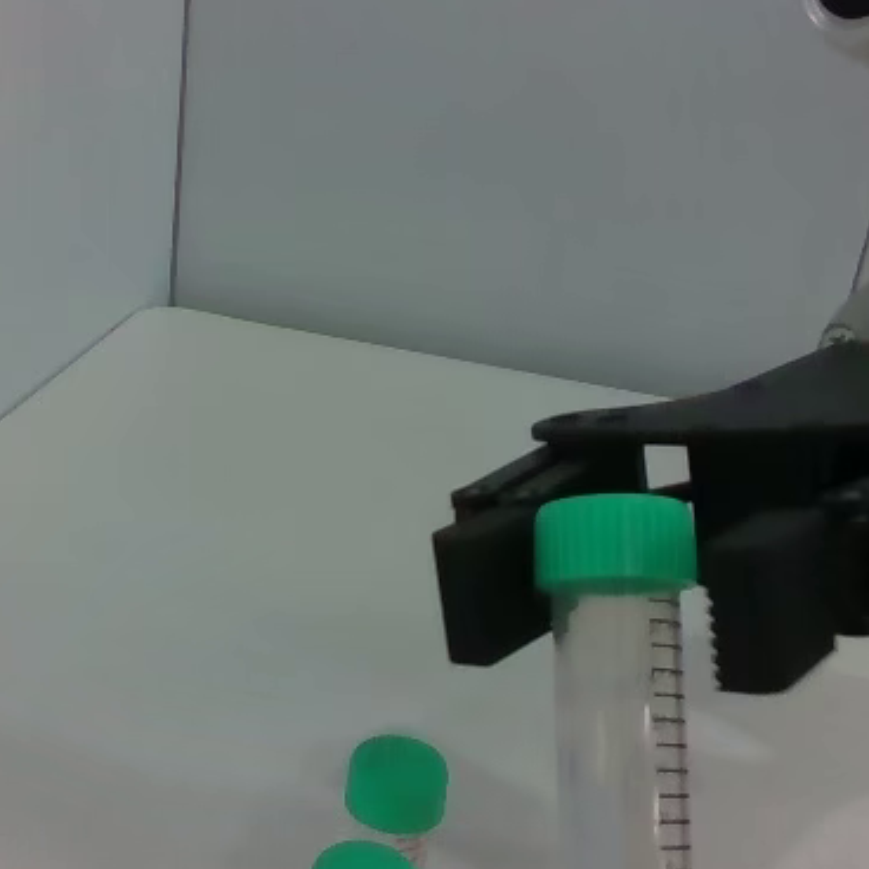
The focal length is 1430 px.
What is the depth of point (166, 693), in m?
0.512
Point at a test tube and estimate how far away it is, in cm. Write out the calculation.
Pixel: (397, 773)
Edge pixels: (348, 780), (443, 814)
Size in pixels = sqrt((443 - 348)**2 + (814 - 780)**2) = 101 px
True size ~ 2.1 cm
Distance = focal length * true size / size in pixels = 1430 * 2.1 / 101 = 29.7 cm
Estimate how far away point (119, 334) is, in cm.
81.4
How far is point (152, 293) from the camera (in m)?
0.851
